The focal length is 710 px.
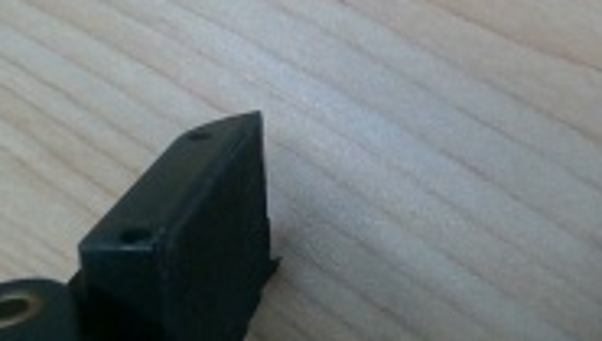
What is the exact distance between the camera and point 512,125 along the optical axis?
0.114m

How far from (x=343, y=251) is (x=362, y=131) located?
0.069ft

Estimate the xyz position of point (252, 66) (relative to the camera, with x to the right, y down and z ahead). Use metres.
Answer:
(-0.008, -0.018, 0.126)

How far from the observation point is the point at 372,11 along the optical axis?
128mm

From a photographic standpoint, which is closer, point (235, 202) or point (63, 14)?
point (235, 202)

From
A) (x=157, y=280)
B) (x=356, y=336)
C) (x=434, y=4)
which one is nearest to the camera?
(x=157, y=280)

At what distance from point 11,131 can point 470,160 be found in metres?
0.077

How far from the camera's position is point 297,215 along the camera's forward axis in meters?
0.112

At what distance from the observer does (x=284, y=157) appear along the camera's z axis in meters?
0.117

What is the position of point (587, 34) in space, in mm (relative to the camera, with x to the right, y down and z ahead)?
(51, -24, 120)

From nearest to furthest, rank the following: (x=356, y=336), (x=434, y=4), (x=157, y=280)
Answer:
(x=157, y=280) → (x=356, y=336) → (x=434, y=4)

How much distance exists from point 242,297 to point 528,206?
0.158 ft

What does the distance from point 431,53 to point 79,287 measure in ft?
0.241

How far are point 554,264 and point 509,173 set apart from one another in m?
0.016

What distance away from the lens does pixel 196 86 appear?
0.126m

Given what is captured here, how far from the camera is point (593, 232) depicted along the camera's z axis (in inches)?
4.08

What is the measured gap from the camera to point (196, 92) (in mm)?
125

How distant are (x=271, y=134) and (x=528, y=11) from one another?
0.051m

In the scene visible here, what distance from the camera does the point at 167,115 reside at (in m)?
0.124

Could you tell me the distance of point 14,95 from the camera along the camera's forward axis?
0.130m

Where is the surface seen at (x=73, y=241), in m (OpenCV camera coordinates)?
(-0.034, 0.011, 0.116)

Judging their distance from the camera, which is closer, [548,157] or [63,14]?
[548,157]

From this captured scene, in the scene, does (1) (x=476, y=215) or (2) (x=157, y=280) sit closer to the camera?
(2) (x=157, y=280)
